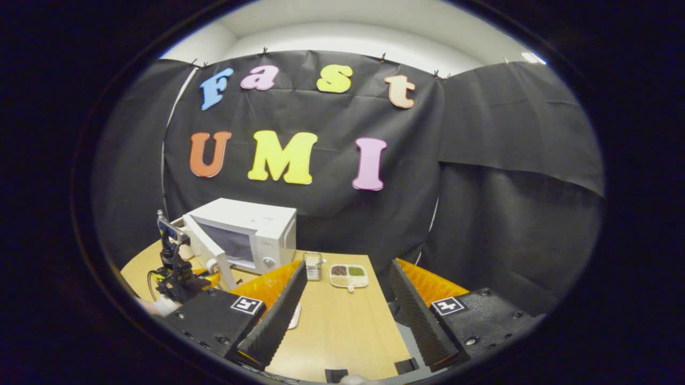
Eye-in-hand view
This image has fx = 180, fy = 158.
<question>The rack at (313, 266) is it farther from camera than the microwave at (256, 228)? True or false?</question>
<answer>True.</answer>
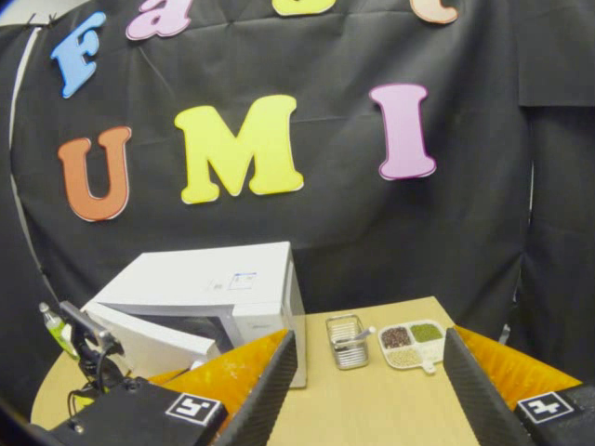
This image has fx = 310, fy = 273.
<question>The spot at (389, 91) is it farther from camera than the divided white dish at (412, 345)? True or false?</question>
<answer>True.</answer>
